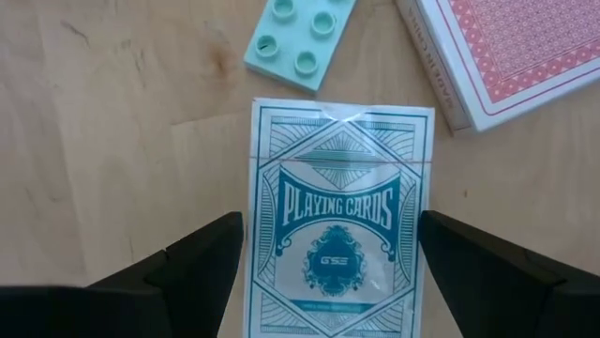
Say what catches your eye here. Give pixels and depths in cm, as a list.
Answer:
- pink card pack (506, 52): 10.8 cm
- teal card pack (337, 224): 10.2 cm
- mint brick (302, 38): 11.3 cm

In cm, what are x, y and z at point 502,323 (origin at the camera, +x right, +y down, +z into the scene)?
(4.6, 3.5, 6.8)

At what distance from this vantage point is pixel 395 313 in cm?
10.6

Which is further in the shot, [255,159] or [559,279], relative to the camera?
[255,159]

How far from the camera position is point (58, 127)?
124 mm

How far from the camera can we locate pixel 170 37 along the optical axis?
12.3 centimetres

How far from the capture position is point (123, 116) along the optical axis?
0.123 meters

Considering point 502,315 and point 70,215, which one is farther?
point 70,215

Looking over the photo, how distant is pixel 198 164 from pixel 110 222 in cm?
4.4

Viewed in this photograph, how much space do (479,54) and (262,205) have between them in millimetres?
94

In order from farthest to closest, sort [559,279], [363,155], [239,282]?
[239,282]
[363,155]
[559,279]

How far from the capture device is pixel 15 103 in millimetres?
124

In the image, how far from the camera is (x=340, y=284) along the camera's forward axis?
0.341 ft

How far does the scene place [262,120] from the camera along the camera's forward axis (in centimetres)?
10.3

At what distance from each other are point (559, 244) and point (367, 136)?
96 millimetres

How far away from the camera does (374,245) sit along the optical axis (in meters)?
0.103

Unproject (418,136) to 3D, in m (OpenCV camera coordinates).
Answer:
(0.040, -0.012, 0.102)

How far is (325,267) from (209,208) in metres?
0.053
